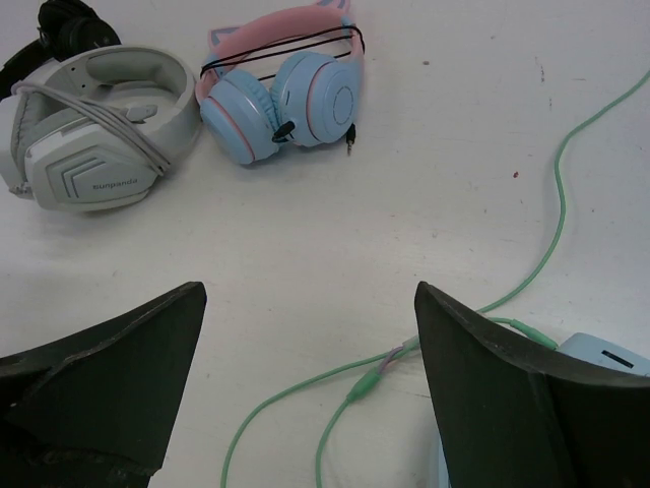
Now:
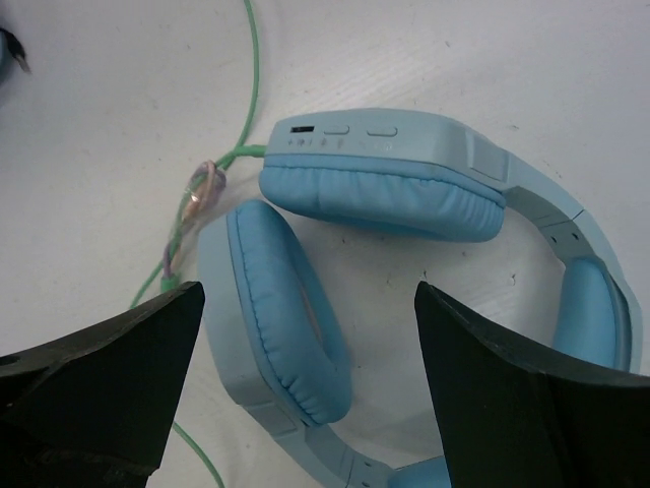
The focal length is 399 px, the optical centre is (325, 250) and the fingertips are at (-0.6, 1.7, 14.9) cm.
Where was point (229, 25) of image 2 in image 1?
[527, 216]
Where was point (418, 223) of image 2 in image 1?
out of view
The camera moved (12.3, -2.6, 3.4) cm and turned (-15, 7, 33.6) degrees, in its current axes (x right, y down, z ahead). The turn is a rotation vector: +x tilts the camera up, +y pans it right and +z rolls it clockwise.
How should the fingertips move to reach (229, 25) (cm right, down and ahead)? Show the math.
Same point in image 1: (527, 216)
Lens distortion: small
With the camera's turn undone = (527, 216) rotated by (15, -7, -33.6) degrees = (403, 16)
Disparity in x = 403 - 229 = 174 px
Pixels from centre = 403 - 325 = 78 px
Depth = (focal length · move right - pixels from centre · move ahead) / disparity = (399 · 12.3 - 78 · 3.4) / 174 = (4907.7 - 265.2) / 174 = 4642.5 / 174 = 26.7 cm
Right of the camera ≈ -6.5 cm
Down from the camera ≈ -15.2 cm
From the fingertips = (right, down, depth) - fingertips = (-6.5, -15.2, 26.7) - (-0.6, 1.7, 14.9) = (-5.9, -16.9, 11.8) cm
Between the fingers? no
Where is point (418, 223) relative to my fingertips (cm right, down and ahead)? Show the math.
Same point in image 1: out of view, so can't triangulate
Depth ≈ 16.9 cm
Right of the camera = (x - centre x) · depth / focal length = (418 - 325) · 16.9 / 399 = 3.9 cm
Down from the camera = (y - centre y) · depth / focal length = (223 - 250) · 16.9 / 399 = -1.1 cm
From the fingertips = (right, down, depth) - fingertips = (3.9, -1.1, 16.9) - (-0.6, 1.7, 14.9) = (4.5, -2.8, 2.0) cm
Between the fingers? no
